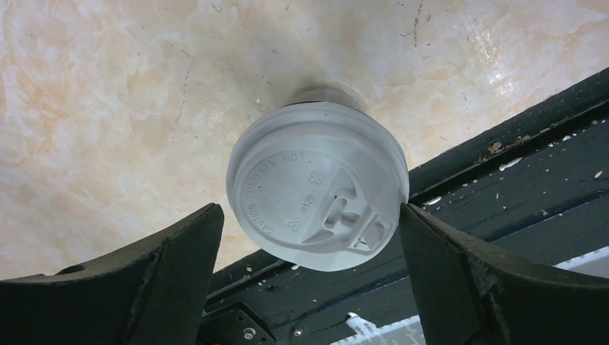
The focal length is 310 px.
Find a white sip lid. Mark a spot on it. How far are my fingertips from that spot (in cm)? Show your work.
Where the fingertips would meet: pixel (309, 213), depth ≈ 14.9 cm
White sip lid: pixel (317, 194), depth ≈ 14.4 cm
Forward = object depth - fingertip depth = 14.4 - 14.9 = -0.5 cm
Right of the fingertips ≈ 0.4 cm
Down from the fingertips ≈ -0.9 cm
Straight-line distance = √(forward² + right² + down²) = √((-0.5)² + 0.4² + (-0.9)²) = 1.1 cm
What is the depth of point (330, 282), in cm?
31.0
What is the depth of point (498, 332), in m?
0.07
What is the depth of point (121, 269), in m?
0.07
